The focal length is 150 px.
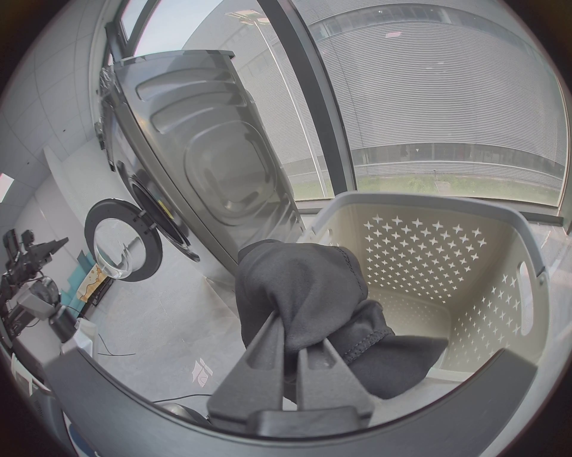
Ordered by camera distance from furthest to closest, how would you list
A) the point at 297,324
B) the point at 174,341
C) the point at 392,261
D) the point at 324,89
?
1. the point at 174,341
2. the point at 324,89
3. the point at 392,261
4. the point at 297,324

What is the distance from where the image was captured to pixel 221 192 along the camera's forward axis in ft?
1.18

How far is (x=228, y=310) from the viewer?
611 millimetres

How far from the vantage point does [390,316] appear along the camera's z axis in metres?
0.37

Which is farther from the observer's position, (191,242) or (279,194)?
(279,194)

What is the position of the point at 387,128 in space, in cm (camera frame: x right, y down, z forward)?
(40.2, -39.9, 48.2)

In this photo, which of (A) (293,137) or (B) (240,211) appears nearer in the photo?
(B) (240,211)

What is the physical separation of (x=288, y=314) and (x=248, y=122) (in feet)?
1.69

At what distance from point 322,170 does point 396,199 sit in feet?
1.82

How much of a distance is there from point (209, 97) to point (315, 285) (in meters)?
0.48

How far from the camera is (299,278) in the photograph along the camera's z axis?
0.284 feet

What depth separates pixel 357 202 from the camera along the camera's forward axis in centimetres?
29.7

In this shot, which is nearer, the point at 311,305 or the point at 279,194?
the point at 311,305

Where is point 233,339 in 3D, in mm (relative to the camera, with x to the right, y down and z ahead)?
(-203, 428, 494)

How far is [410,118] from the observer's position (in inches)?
15.98

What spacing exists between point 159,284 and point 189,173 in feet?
4.04

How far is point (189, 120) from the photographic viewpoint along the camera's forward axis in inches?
10.61

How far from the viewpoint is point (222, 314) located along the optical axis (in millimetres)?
603

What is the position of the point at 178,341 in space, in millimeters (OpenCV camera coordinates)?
(-527, 552, 546)

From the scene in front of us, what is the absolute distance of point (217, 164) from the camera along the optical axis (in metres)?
0.34

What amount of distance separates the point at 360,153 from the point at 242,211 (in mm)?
576

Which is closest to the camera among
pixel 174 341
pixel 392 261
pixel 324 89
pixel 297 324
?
pixel 297 324

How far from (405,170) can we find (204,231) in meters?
0.79
